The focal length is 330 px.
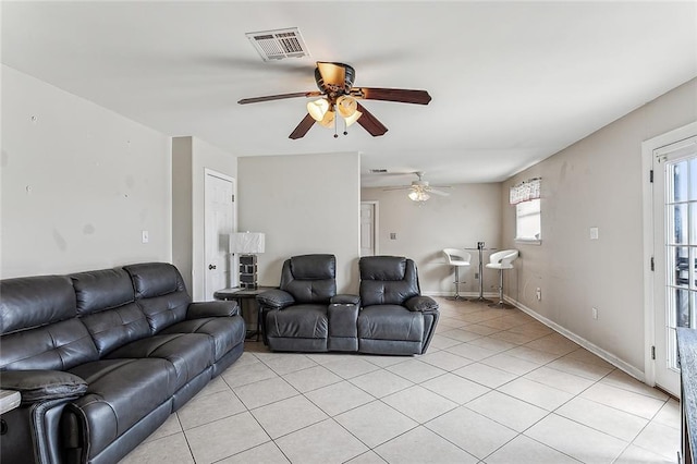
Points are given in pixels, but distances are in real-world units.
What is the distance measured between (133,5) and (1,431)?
2.15 metres

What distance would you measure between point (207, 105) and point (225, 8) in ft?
4.56

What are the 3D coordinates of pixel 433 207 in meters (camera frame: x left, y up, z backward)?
(-1.87, 0.54, -7.30)

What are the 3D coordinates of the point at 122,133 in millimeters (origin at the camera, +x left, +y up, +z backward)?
(2171, 947, -3213)

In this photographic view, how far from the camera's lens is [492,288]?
7066mm

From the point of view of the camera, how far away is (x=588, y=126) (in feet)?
11.4

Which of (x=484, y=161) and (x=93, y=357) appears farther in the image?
(x=484, y=161)

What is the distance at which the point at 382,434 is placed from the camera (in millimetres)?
2213

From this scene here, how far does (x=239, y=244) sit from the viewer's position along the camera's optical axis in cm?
435

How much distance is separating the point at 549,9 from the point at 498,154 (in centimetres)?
314

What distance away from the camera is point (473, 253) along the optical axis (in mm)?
7133

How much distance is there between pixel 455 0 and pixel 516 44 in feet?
1.99

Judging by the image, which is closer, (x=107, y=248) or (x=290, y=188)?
(x=107, y=248)

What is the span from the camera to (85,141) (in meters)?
2.83

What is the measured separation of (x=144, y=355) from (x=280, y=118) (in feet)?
7.57

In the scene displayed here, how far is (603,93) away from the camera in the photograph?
2662mm

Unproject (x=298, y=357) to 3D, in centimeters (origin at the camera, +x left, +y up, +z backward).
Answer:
(54, -137, -364)

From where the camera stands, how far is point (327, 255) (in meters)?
4.41

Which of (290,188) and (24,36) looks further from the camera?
(290,188)

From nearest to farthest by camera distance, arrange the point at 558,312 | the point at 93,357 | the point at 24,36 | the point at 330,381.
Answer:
the point at 24,36
the point at 93,357
the point at 330,381
the point at 558,312

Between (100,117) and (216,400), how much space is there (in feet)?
8.66

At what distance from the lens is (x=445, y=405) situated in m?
2.58

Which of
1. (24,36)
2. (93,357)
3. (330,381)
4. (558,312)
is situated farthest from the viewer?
(558,312)
